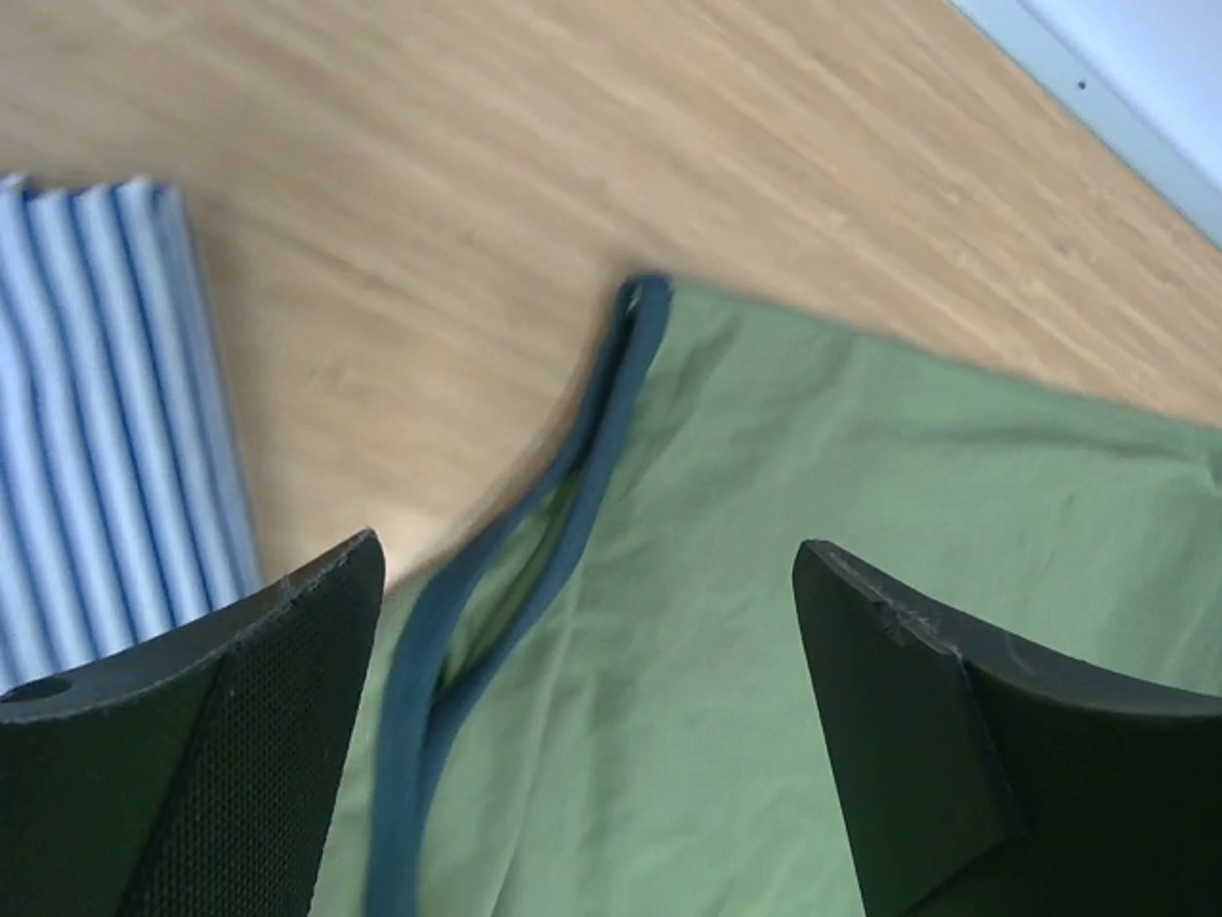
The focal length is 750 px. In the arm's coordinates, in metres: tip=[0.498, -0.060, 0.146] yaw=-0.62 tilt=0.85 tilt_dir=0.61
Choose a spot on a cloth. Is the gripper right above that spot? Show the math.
Cloth: at (125, 520)
Where the gripper would land: (473, 483)
Error right in the image ≈ -0.104 m
Error up in the image ≈ -0.006 m
Image right, in the arm's axes = (cos(yaw), sin(yaw)) = (cos(-0.62), sin(-0.62)) = (0.814, -0.581)
Image up, in the arm's axes = (-sin(yaw), cos(yaw)) = (0.581, 0.814)
Move = error right * image right + error up * image up = -0.104 * (0.814, -0.581) + (-0.006) * (0.581, 0.814) = (-0.088, 0.056) m
New position = tip + move = (0.498, -0.060) + (-0.088, 0.056) = (0.410, -0.004) m
Distance to move = sqrt((-0.088)^2 + 0.056^2) = 0.104 m
Lined up (within 0.02 m)? 0.104 >= 0.02, so no
